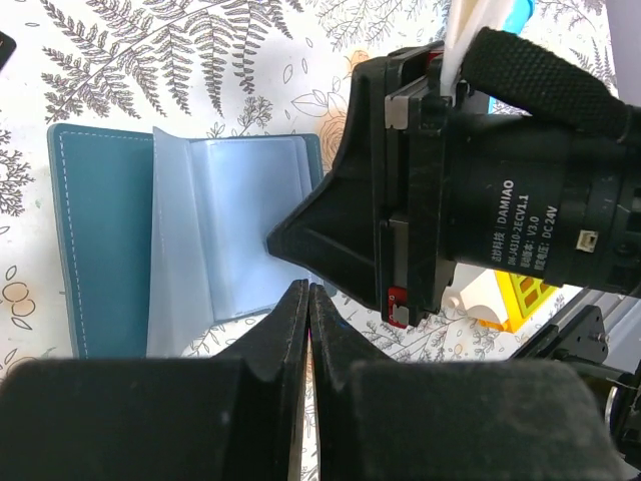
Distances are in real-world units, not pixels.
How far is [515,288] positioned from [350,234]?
195mm

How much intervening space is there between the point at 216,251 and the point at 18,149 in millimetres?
101

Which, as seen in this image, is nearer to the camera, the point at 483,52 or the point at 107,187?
the point at 483,52

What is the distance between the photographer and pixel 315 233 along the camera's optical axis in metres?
0.188

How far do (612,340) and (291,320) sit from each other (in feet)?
1.697

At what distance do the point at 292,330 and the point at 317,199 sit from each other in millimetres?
91

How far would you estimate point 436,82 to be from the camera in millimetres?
114

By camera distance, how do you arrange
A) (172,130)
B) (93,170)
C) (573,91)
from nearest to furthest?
(573,91), (93,170), (172,130)

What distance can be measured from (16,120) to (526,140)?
8.17 inches

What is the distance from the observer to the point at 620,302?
0.465 meters

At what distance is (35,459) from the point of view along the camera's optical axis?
29mm

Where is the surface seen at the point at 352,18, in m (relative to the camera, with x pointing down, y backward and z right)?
(-0.148, -0.257, 0.026)

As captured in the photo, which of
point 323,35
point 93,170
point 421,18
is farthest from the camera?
point 421,18

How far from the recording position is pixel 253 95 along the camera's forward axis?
22.7 centimetres

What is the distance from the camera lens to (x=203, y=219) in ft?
0.685

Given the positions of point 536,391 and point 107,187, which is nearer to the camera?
point 536,391

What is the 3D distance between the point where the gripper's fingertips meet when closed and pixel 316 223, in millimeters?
45

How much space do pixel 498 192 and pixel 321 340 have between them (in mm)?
76

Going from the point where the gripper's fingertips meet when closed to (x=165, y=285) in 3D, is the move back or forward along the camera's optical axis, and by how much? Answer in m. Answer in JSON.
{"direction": "forward", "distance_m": 0.036}

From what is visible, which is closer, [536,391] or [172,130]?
[536,391]

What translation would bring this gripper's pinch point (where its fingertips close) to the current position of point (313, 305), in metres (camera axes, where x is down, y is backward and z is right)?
(0.000, 0.031, 0.002)

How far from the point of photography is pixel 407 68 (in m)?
0.120

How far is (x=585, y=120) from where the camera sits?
0.347ft

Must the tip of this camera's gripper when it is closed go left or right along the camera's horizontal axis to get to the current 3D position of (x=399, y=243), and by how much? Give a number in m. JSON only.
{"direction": "right", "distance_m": 0.033}

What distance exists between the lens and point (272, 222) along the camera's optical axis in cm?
22.7

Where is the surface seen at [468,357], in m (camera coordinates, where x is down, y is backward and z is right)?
(0.097, -0.334, 0.133)

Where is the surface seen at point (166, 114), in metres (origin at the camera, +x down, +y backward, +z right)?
(-0.068, -0.205, -0.077)
